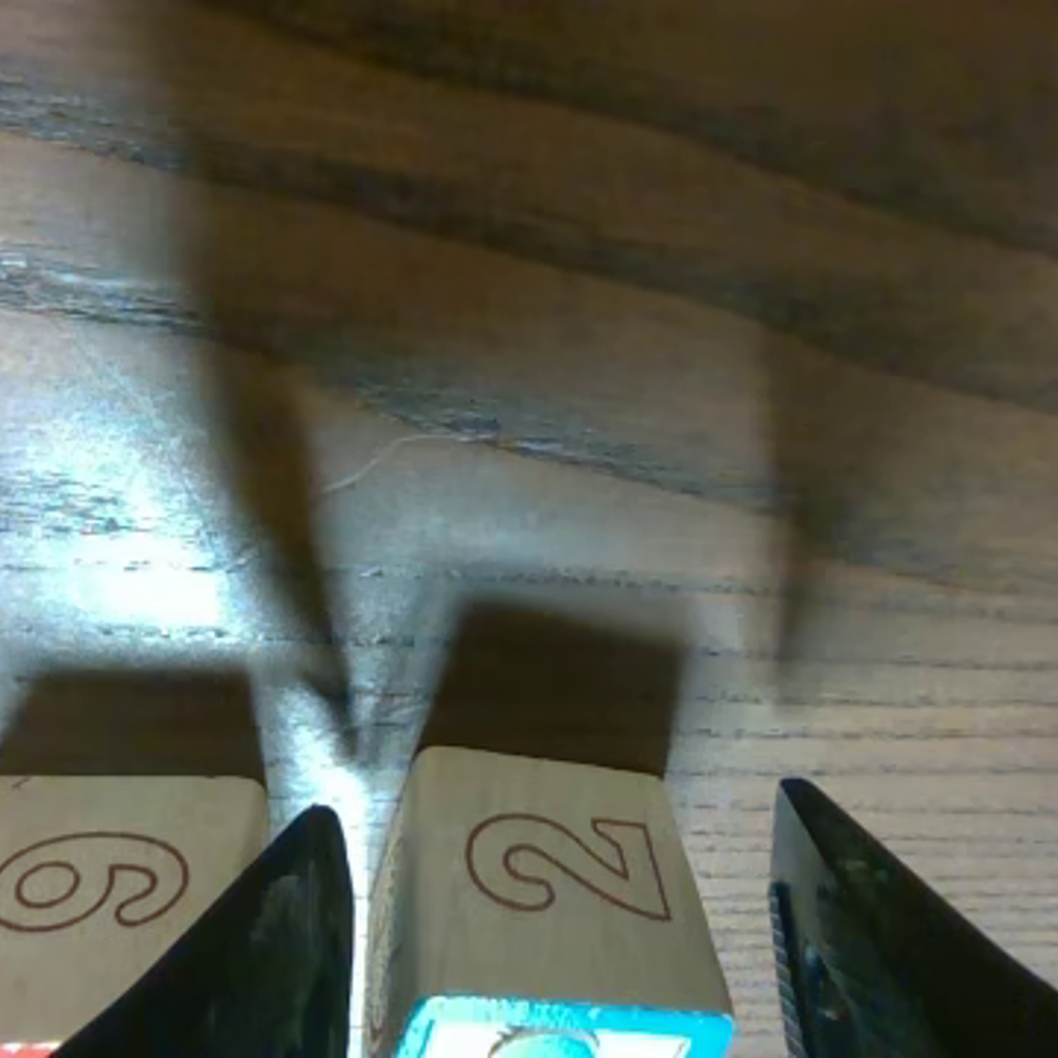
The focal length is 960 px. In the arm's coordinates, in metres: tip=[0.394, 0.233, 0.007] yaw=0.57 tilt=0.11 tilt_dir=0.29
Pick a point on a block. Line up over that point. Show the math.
Block: at (539, 941)
Spot straight below the gripper: (531, 874)
Gap right in the image: about 0.000 m
Gap up in the image: about 0.002 m
Image right, in the arm's axes = (cos(yaw), sin(yaw)) = (cos(0.57), sin(0.57)) = (0.842, 0.540)
Image up, in the arm's axes = (-sin(yaw), cos(yaw)) = (-0.540, 0.842)
Move = gap right * image right + gap up * image up = 0.000 * (0.842, 0.540) + 0.002 * (-0.540, 0.842) = (-0.001, 0.002) m
Goal = tip + move = (0.394, 0.233) + (-0.001, 0.002) = (0.393, 0.235) m
Length of the move = sqrt((-0.001)^2 + 0.002^2) = 0.002 m
Already lined up (within 0.02 m)? 0.002 < 0.02, so yes
